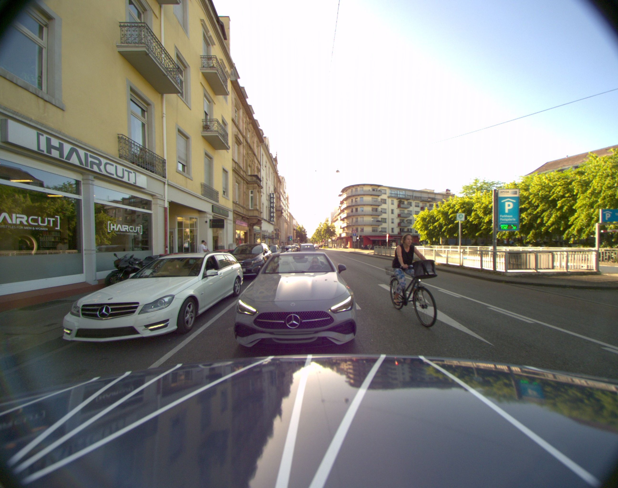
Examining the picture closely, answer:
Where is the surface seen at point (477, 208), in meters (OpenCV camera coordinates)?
(18.73, -4.26, 24.29)

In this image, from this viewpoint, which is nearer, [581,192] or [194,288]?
[194,288]

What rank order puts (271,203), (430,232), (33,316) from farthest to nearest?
(271,203), (430,232), (33,316)

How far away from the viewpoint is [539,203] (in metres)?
18.1

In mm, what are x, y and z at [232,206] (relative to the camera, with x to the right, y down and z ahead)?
(-6812, -3499, 19089)

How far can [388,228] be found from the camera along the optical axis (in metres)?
63.9

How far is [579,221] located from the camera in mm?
14793

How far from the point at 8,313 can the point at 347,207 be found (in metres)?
64.6

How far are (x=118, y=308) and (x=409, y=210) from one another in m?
74.3

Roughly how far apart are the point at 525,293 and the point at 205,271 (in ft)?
33.7

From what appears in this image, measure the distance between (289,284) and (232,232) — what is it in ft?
54.1

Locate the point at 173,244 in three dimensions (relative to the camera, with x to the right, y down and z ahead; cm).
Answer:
(-842, -13, 1336)

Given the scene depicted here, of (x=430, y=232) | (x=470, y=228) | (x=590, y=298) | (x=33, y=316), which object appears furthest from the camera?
(x=430, y=232)

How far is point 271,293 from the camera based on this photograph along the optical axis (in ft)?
11.3

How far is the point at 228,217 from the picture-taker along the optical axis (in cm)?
1800

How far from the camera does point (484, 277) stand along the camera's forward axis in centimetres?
1005

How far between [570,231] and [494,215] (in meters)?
12.6

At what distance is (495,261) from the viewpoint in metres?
10.2

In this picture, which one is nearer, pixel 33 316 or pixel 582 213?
pixel 33 316

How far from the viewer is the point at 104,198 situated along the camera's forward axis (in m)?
7.19

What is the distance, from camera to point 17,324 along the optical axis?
4.43 metres

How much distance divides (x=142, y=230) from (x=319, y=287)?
9.43 metres

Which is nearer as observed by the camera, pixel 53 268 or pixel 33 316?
pixel 33 316
